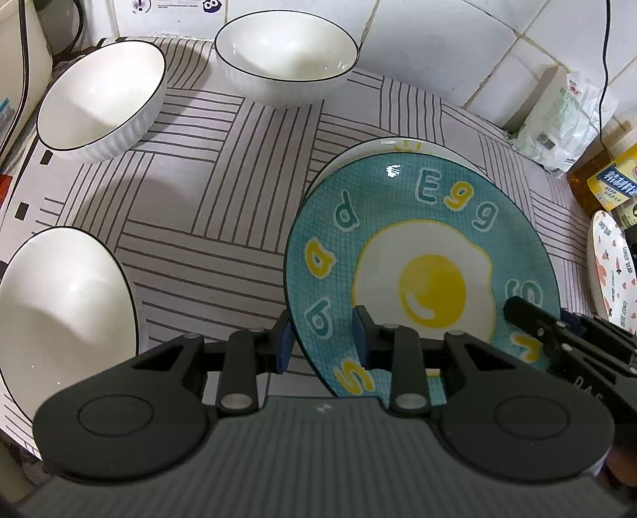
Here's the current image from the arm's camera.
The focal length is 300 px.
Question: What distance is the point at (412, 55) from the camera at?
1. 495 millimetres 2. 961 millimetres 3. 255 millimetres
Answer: 3.

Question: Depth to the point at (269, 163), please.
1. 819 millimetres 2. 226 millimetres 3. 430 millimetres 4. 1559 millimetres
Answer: 2.

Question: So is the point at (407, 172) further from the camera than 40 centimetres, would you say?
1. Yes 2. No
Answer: 2.

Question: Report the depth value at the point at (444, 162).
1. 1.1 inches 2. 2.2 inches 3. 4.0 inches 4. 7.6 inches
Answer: 4.

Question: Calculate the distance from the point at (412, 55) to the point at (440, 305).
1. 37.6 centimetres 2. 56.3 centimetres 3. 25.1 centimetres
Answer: 3.

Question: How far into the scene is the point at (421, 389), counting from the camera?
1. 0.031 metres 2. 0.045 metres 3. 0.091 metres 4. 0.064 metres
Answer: 4.

